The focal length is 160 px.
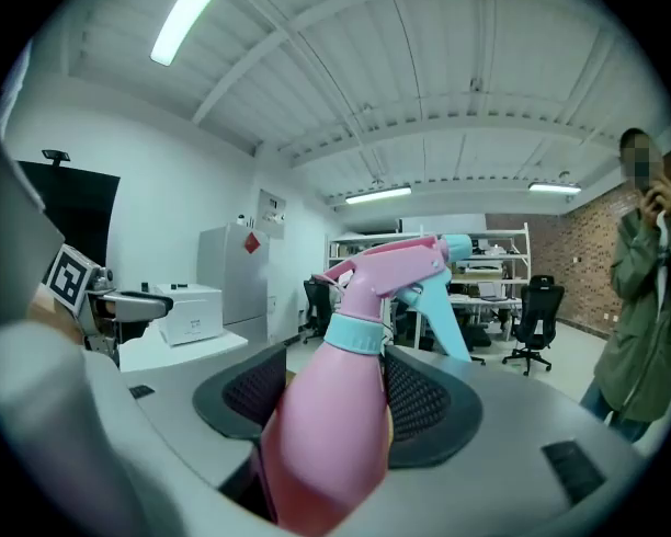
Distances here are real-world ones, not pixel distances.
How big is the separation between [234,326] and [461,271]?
325.9 cm

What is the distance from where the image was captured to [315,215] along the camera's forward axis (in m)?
3.235

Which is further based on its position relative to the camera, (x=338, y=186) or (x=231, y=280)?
(x=338, y=186)

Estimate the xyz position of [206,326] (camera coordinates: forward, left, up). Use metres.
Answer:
(0.705, 0.658, -0.298)

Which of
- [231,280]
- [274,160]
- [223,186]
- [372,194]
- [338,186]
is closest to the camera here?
[231,280]

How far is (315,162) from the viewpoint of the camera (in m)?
2.199

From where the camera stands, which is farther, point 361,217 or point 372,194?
point 361,217

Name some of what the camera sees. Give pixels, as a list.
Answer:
- bottle (331, 436)

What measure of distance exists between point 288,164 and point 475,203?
143.29 inches

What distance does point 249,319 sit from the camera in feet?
4.688

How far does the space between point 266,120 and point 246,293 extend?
2022mm

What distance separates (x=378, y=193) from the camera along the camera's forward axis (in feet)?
8.270

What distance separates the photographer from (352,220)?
399.9cm

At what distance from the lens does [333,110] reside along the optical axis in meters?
1.426

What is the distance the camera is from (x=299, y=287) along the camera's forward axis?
269.9 cm

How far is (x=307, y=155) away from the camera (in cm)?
216.9

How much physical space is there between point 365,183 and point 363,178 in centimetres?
19.8

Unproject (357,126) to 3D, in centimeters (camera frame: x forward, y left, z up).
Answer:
(165.8, -27.5, 175.7)
